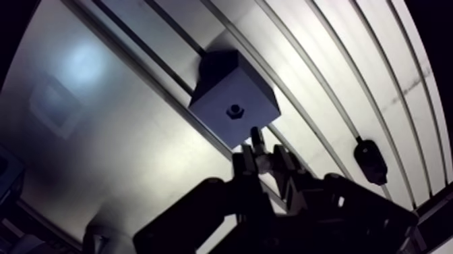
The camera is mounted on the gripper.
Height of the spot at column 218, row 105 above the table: 6.3cm
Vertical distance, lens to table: 31.7cm
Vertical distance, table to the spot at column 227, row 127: 6.4cm
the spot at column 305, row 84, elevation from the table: 0.0cm
